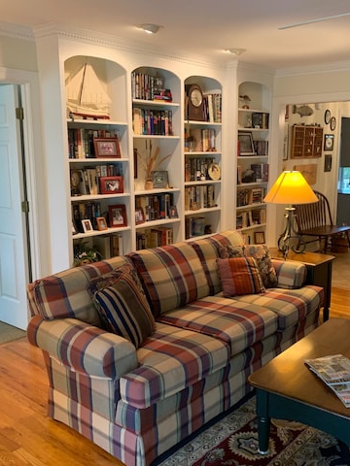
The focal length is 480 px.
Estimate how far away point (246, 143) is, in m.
5.258
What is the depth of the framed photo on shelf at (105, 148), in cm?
395.3
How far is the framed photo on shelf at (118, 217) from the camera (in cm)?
412.9
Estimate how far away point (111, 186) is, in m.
4.027
